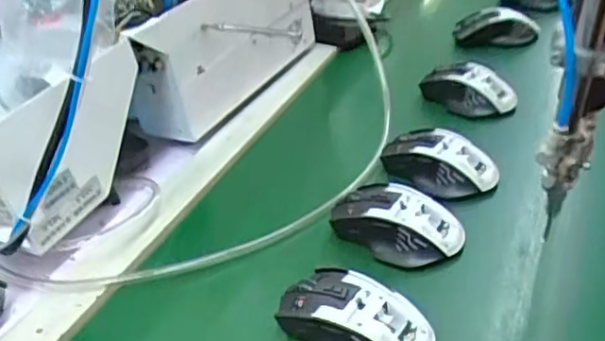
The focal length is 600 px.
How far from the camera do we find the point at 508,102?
693mm

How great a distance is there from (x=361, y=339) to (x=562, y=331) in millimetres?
152

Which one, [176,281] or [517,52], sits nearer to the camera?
[176,281]

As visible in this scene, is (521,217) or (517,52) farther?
(517,52)

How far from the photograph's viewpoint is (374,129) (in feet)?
2.636

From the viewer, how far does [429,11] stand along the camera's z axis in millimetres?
1223

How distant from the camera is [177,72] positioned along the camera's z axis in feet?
2.711

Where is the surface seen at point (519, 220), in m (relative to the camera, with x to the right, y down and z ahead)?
(0.191, 0.044, 0.524)

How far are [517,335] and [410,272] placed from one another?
0.095 metres

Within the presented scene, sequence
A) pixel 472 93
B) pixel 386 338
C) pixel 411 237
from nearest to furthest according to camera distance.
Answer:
pixel 386 338
pixel 411 237
pixel 472 93

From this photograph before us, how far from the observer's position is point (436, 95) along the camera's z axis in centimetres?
72.2

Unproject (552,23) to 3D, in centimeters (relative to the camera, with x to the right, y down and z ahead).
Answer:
(36.4, -21.4, 86.0)

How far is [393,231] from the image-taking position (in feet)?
1.639

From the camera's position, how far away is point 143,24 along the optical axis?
62.3 centimetres

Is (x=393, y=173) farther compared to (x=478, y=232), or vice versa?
(x=393, y=173)

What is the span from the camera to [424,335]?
425 mm

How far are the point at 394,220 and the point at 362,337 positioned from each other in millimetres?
121

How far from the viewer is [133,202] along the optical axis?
643mm

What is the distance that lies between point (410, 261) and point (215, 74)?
463 millimetres

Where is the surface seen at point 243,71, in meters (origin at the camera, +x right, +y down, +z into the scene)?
(-0.082, -0.139, 0.849)

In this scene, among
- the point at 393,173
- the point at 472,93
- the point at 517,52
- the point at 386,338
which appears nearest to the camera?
the point at 386,338

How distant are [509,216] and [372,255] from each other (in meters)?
0.132

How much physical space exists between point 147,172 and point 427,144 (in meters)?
0.312
